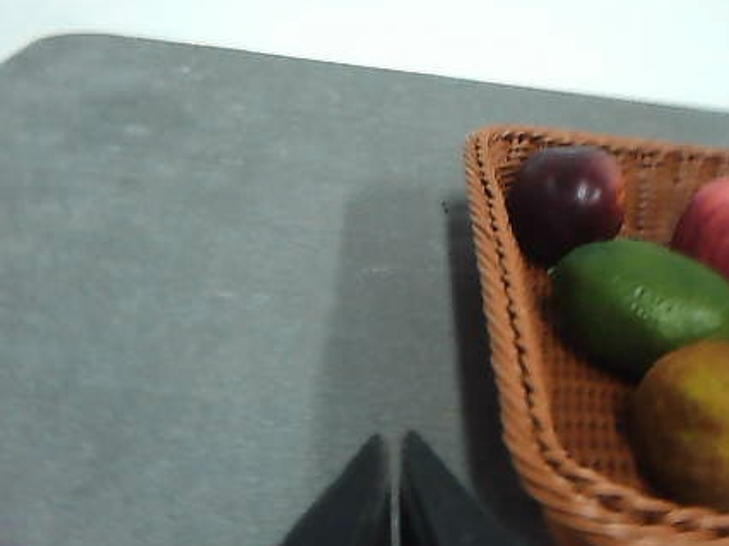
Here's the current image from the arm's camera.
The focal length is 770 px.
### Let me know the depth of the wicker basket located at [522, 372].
Roughly 25.0 cm

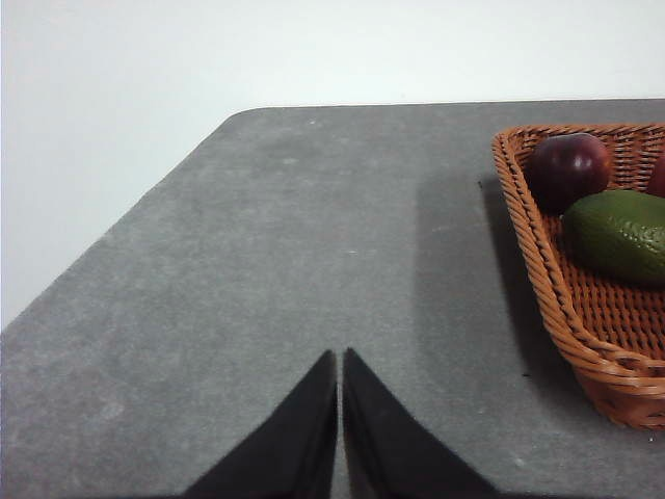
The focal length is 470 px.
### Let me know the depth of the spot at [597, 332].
Roughly 27.0 cm

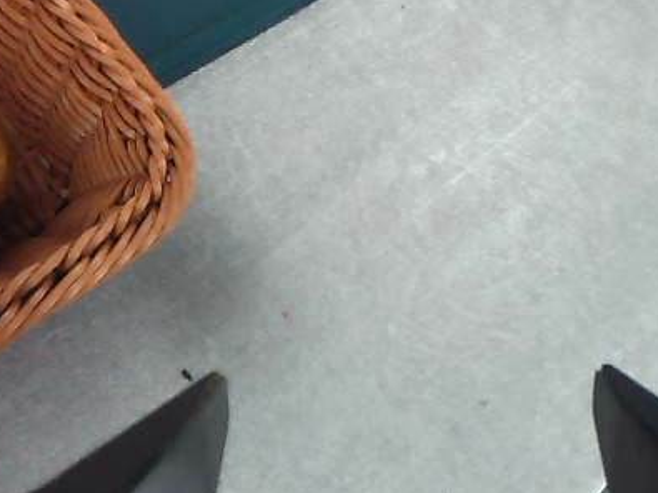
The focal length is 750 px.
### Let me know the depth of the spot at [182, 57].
Roughly 31.8 cm

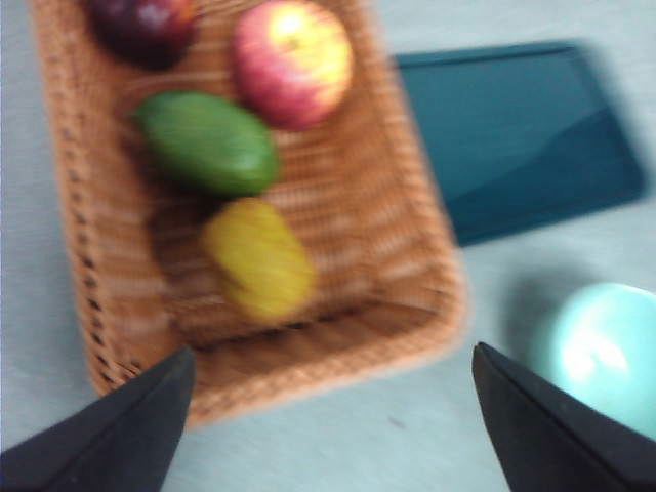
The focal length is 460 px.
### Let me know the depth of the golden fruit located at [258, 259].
Roughly 24.6 cm

